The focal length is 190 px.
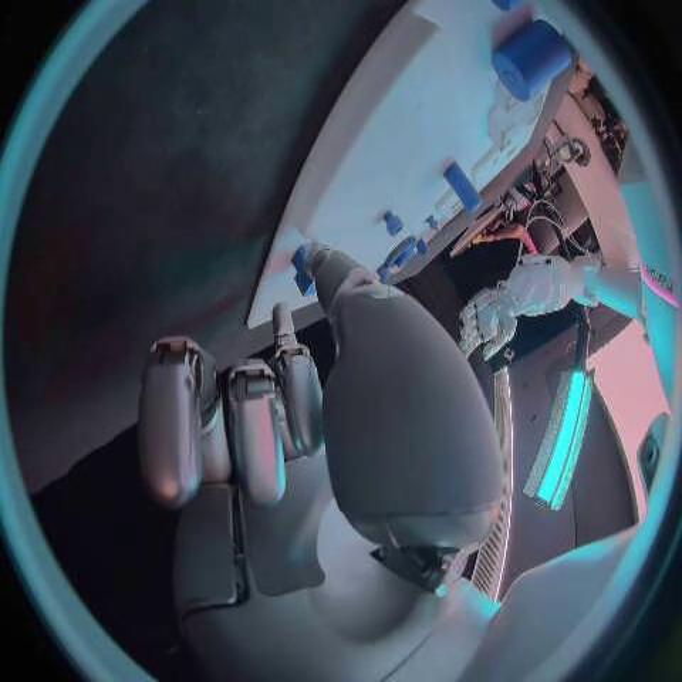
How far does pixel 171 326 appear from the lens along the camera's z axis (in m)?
0.11

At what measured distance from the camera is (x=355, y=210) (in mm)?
113

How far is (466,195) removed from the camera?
4.76 inches

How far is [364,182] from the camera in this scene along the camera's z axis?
0.09 meters

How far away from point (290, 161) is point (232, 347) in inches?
7.24

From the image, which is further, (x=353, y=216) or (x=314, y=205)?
(x=353, y=216)

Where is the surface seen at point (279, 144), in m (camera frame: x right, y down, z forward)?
(-0.025, -0.069, 0.065)

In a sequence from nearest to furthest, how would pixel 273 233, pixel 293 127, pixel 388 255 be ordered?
pixel 293 127
pixel 273 233
pixel 388 255

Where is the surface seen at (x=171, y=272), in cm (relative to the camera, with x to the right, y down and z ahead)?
(-8.7, -2.9, 7.7)

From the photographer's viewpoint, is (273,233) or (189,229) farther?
(273,233)

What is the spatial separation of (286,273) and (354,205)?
7.2 centimetres

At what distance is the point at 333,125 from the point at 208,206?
0.209 feet

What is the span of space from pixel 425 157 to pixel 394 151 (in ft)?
0.12

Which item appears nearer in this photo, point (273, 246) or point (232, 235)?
point (232, 235)

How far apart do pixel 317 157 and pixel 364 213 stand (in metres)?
0.05

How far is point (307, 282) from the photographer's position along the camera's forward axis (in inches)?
4.99

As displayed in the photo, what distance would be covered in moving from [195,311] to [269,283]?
6.0 centimetres

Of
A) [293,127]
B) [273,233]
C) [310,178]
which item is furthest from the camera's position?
[273,233]

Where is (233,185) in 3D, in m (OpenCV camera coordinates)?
(-0.045, -0.056, 0.068)

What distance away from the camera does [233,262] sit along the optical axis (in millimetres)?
108

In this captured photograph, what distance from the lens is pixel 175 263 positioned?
76 millimetres

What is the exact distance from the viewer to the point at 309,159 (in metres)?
0.08

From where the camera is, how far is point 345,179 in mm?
84
